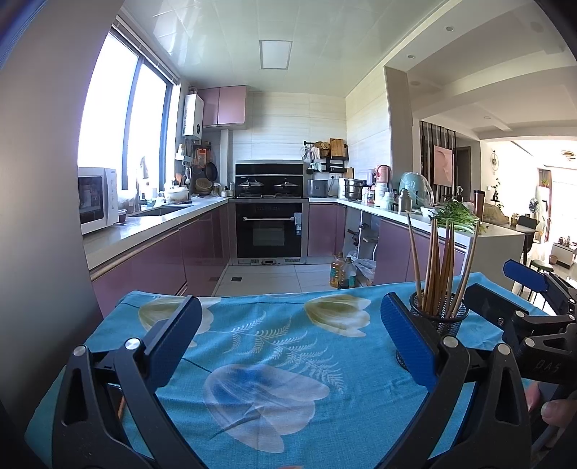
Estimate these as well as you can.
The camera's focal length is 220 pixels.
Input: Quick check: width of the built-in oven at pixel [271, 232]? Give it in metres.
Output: About 0.847 m.
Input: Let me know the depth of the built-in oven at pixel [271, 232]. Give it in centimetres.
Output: About 253.9 cm.
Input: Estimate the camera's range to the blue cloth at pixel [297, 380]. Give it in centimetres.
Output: About 24.0 cm.
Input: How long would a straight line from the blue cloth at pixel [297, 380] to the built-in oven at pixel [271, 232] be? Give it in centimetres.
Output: About 232.0 cm.
